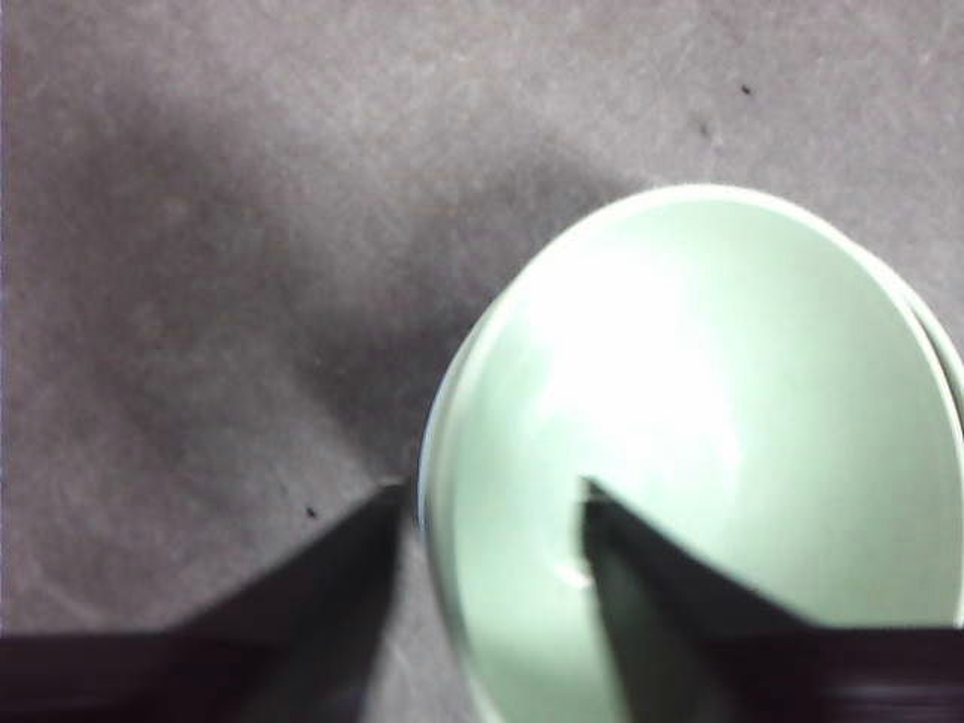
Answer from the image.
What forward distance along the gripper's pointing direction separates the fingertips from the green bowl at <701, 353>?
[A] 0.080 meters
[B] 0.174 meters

[A]

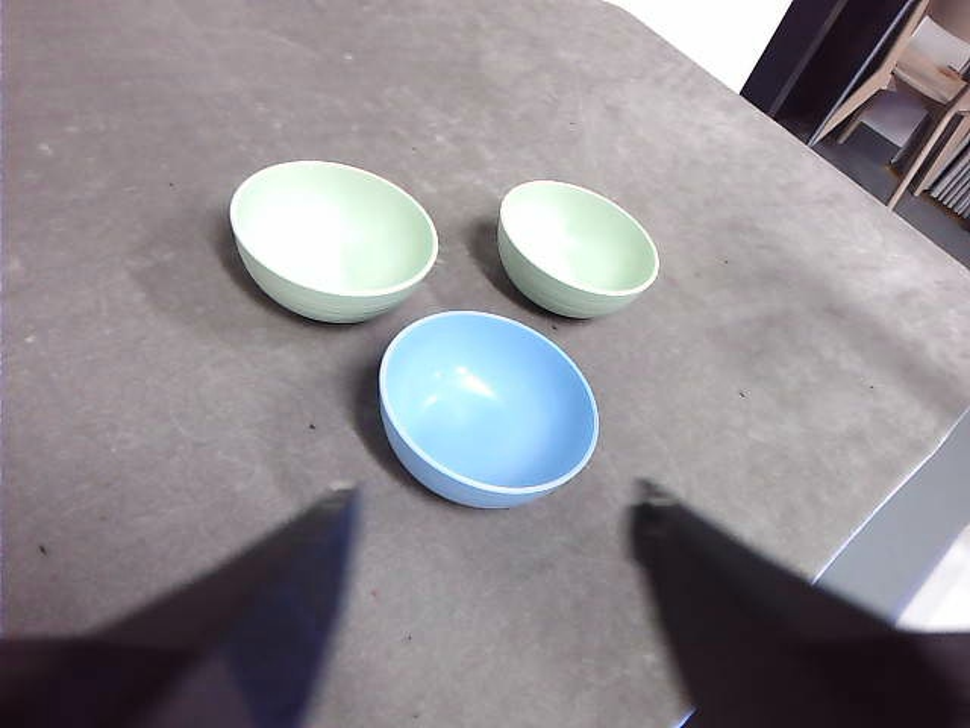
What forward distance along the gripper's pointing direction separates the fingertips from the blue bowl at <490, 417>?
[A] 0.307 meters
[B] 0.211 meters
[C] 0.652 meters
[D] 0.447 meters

[A]

